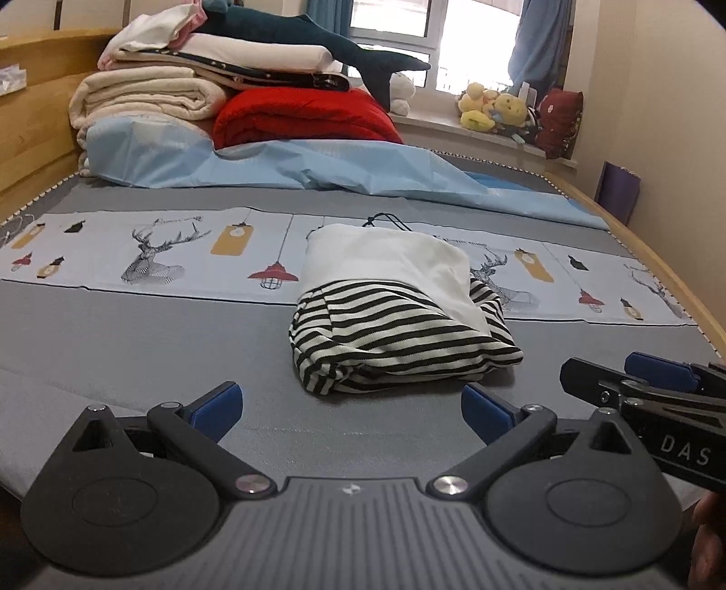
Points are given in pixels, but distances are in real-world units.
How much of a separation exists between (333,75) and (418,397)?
0.973 metres

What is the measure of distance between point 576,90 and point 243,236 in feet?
5.628

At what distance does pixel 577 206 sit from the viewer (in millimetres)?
1055

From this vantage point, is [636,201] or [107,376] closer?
[107,376]

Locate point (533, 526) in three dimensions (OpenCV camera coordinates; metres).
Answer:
(0.031, 0.039, 0.043)

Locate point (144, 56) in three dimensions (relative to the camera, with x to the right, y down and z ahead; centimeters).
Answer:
(-68.8, -80.1, 70.5)

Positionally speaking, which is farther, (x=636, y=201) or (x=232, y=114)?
(x=636, y=201)

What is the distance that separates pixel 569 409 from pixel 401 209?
598 millimetres

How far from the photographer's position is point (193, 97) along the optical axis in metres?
0.818

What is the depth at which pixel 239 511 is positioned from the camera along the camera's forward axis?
0.165 ft

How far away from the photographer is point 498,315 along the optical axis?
44.5cm

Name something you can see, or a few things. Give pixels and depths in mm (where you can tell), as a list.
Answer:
- printed deer cloth (159, 253): 553 mm
- white garment (389, 258): 441 mm
- wooden headboard (36, 113)
- plush shark (317, 41): 871 mm
- black-and-white striped garment (399, 341): 344 mm
- light blue sheet (282, 164): 868 mm

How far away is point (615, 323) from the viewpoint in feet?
1.714

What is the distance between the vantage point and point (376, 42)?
1.707m

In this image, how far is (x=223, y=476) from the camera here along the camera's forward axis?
60mm

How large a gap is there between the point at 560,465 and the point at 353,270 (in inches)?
14.41

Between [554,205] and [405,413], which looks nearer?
[405,413]

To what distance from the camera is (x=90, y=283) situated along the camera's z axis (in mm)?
461
